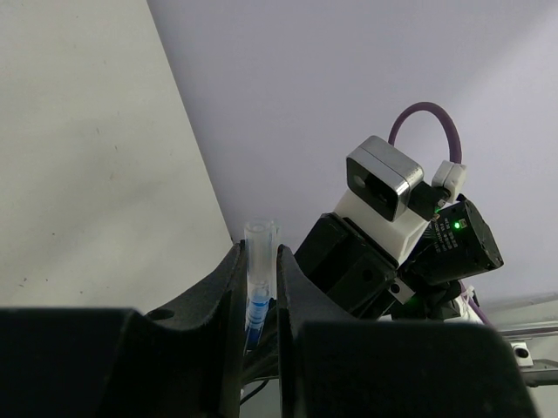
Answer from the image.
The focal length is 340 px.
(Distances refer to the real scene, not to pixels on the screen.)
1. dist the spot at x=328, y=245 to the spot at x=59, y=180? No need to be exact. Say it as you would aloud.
three hundred thirty-one millimetres
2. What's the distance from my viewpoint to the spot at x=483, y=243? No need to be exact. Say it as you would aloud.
two hundred forty-nine millimetres
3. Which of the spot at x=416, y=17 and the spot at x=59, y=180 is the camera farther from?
the spot at x=416, y=17
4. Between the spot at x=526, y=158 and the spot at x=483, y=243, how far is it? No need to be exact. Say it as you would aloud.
six hundred twenty-one millimetres
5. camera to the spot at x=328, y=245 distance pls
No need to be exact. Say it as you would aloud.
two hundred twenty-one millimetres
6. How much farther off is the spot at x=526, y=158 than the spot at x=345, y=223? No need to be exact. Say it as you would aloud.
four hundred eighty-seven millimetres
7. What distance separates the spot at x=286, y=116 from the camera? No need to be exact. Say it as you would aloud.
seven hundred fifty-eight millimetres
